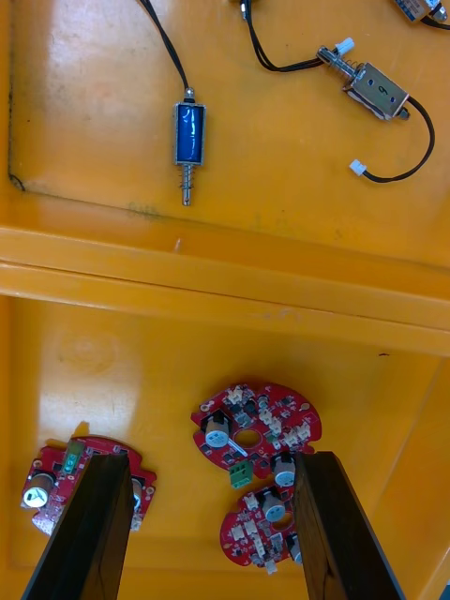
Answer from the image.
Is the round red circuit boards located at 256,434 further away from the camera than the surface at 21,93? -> Yes
